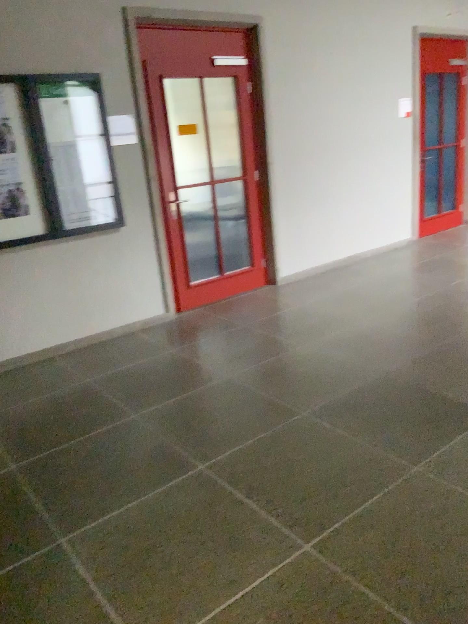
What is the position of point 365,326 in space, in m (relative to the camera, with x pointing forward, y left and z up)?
(4.03, -1.03, -0.17)

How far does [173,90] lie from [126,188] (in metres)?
0.94

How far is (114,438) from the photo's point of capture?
2764 mm

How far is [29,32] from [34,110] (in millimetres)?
506

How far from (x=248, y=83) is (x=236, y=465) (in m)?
3.71

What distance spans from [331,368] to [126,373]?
1394 millimetres

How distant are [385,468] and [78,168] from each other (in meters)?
3.01

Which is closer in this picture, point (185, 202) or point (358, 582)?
point (358, 582)

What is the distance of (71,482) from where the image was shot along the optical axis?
2.42 metres

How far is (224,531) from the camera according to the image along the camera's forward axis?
203 centimetres

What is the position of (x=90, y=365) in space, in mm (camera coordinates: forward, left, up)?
(3773, 1036, -439)

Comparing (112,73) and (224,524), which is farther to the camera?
(112,73)

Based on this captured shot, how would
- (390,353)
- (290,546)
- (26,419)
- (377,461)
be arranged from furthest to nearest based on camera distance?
(390,353) > (26,419) > (377,461) > (290,546)

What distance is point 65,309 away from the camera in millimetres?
4078

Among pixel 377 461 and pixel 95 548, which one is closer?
pixel 95 548

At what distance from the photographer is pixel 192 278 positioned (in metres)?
4.91

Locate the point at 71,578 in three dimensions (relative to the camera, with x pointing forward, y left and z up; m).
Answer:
(1.88, 0.59, -0.99)

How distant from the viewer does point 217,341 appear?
401 cm

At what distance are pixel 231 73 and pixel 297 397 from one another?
315 centimetres

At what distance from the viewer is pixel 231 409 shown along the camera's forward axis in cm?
298

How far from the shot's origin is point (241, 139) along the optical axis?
4.91 m

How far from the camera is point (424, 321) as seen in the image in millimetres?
4008

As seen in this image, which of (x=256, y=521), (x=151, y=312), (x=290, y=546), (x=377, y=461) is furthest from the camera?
(x=151, y=312)
